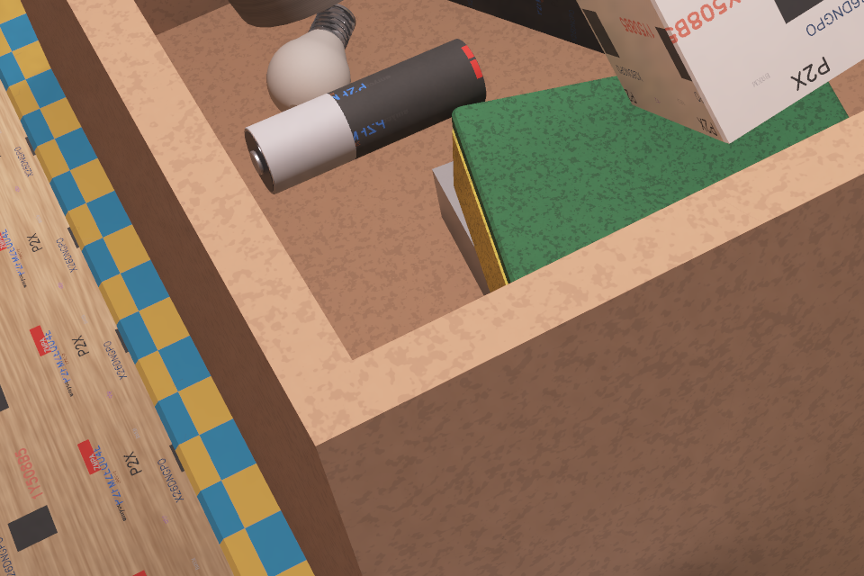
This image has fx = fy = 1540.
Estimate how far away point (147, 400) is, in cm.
158.3
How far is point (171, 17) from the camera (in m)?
0.669
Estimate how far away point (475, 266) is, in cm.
54.8
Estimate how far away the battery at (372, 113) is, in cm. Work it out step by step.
Real span: about 7.2 cm
Opposite edges: (252, 164), (480, 68)
Span in the image = sqrt((480 - 252)^2 + (164 - 68)^2) = 247 px
Distance = focal length * real span / span in the image = 1540 * 7.2 / 247 = 44.9 cm
